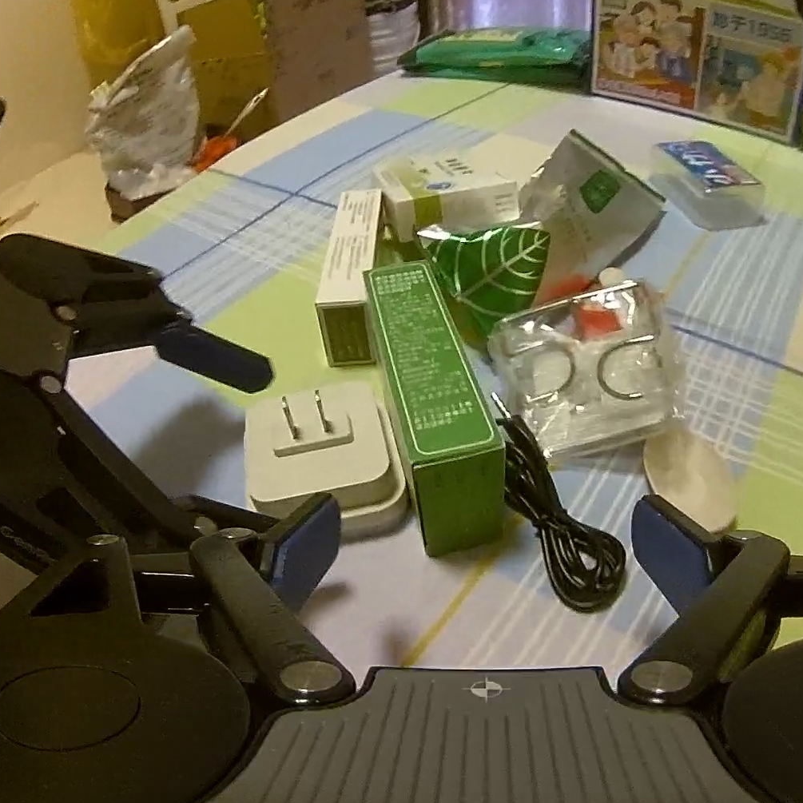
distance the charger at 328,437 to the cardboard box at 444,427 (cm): 5.5
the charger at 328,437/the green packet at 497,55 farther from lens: green packet
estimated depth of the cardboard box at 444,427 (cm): 19.3
